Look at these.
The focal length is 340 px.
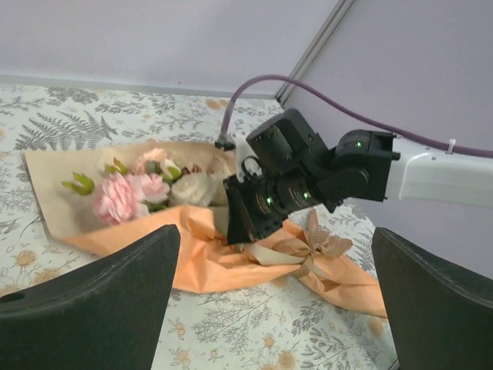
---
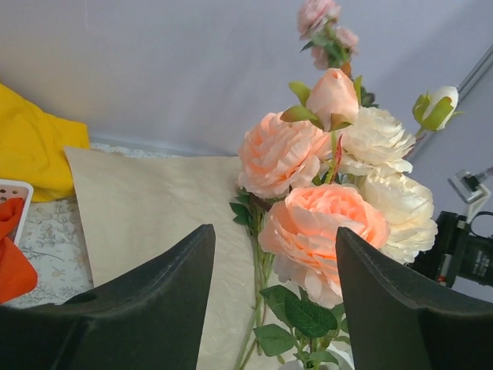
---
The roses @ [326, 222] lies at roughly 172 mm from the camera.
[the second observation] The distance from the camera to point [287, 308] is 228 mm.
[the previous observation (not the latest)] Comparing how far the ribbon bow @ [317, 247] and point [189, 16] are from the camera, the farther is point [189, 16].
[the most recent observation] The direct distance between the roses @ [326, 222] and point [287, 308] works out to 87 mm.
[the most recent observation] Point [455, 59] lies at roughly 861 mm from the camera.
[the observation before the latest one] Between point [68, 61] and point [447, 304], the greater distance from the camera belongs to point [68, 61].
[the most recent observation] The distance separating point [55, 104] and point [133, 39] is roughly 216 mm.
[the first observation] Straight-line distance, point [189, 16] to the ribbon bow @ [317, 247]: 513 mm.
